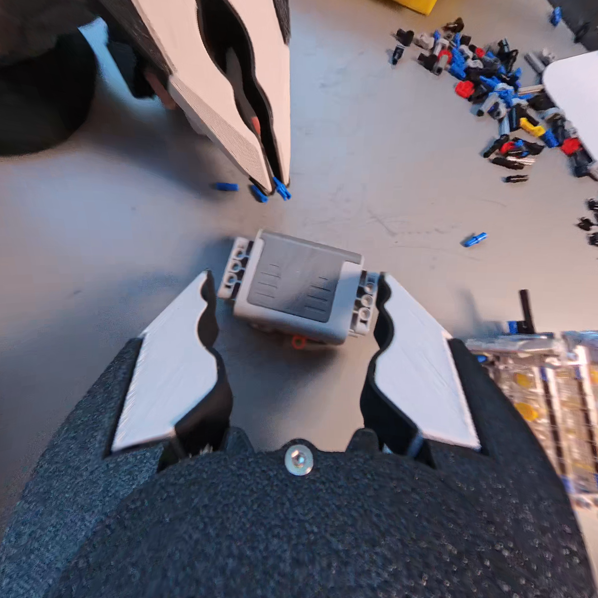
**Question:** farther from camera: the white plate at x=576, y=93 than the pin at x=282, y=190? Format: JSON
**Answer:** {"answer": true}

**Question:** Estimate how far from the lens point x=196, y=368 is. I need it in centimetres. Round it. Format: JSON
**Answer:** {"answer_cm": 8}

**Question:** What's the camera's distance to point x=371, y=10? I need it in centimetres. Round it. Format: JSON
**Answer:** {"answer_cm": 24}

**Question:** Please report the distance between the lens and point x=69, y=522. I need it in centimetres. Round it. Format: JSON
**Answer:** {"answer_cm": 5}

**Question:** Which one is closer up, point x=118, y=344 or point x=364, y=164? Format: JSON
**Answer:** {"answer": "point x=118, y=344"}

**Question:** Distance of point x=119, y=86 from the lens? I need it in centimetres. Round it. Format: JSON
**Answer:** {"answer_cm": 20}

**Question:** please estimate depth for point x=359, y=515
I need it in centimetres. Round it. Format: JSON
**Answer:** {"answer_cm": 4}

